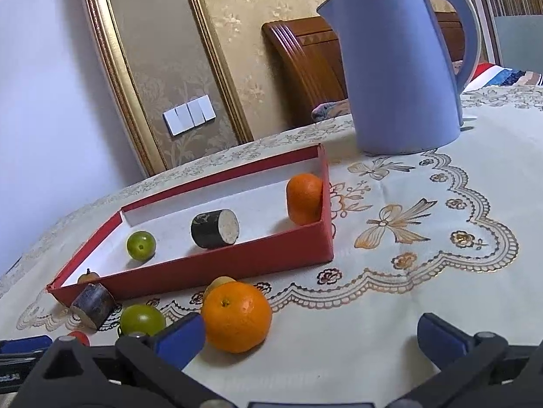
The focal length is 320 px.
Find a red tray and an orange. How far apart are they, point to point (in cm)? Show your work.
Red tray: at (216, 265), depth: about 24.3 cm
Orange: at (237, 317), depth: about 17.3 cm
Gap in the image plane: about 3.9 cm
Depth gap = 24.3 - 17.3 = 7.0 cm
Total distance = sqrt(gap in the image plane^2 + depth gap^2) = sqrt(3.9^2 + 7.0^2) = 8.0 cm
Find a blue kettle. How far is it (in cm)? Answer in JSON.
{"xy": [398, 61], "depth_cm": 33.7}
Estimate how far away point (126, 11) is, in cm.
76.1
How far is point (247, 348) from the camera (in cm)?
17.8
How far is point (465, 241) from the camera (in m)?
0.211
